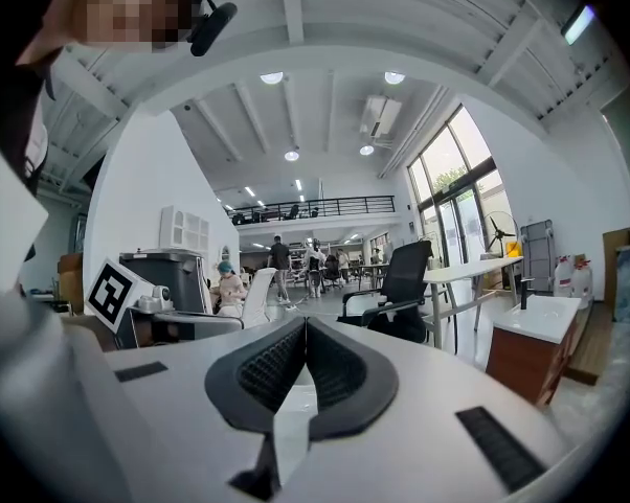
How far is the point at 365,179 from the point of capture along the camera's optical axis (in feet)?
20.412

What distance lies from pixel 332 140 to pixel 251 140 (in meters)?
3.070

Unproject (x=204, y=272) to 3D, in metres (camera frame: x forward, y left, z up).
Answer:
(1.254, 0.996, -0.199)

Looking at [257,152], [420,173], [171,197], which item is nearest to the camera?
[171,197]

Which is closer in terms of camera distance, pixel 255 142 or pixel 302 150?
pixel 255 142

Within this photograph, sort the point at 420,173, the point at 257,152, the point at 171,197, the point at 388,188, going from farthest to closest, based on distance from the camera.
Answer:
1. the point at 388,188
2. the point at 257,152
3. the point at 420,173
4. the point at 171,197

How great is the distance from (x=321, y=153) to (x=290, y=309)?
590.7 cm

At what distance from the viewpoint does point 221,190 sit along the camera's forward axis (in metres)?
6.112

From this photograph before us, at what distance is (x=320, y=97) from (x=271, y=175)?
347.7 centimetres

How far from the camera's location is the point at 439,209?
13.450 feet

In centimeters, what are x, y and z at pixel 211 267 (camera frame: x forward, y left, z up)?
(290.7, 211.6, -34.2)

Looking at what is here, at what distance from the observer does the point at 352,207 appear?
6.165 m

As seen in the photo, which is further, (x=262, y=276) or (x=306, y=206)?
(x=306, y=206)

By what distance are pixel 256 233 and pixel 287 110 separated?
15.308 feet

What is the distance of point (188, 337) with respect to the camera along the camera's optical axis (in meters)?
0.133

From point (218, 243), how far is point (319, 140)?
5176 millimetres

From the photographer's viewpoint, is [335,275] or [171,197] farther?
[335,275]

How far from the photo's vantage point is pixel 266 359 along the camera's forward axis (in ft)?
0.209

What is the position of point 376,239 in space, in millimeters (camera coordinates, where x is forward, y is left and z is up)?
(6504, -2601, 475)

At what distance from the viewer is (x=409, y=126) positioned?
11.836 ft

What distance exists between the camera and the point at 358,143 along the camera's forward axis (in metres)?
5.341

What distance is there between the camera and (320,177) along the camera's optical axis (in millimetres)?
6258

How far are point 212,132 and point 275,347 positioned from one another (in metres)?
6.862
